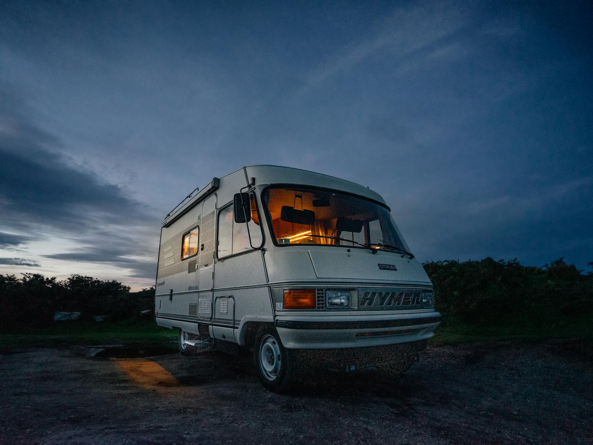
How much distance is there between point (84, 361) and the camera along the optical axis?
7633 mm

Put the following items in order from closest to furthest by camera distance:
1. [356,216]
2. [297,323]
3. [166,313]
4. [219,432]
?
[219,432], [297,323], [356,216], [166,313]

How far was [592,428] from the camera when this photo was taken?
12.8 ft

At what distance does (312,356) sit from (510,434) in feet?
6.69

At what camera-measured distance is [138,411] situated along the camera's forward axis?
157 inches

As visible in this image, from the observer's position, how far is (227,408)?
13.7 feet

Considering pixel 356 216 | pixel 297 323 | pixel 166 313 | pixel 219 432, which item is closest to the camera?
pixel 219 432

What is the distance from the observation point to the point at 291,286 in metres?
4.41

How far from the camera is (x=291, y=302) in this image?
441 cm

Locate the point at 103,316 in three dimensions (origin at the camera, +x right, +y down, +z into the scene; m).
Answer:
(-8.96, 4.38, 17.31)

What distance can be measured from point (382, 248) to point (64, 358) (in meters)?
7.07

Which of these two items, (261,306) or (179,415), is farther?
(261,306)

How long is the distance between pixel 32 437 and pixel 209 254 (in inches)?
148

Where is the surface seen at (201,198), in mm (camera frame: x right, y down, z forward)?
(-1864, -467, 7356)

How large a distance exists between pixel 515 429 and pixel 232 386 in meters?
3.37

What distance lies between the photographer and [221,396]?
15.5 ft

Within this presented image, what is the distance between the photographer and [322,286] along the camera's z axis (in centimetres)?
444

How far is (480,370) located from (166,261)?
23.9 ft

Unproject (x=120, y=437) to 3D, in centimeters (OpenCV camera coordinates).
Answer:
(-149, 182, 315)

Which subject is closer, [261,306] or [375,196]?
[261,306]

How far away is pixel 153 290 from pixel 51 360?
17239 mm

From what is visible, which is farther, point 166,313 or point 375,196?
point 166,313

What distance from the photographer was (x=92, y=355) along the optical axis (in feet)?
28.1
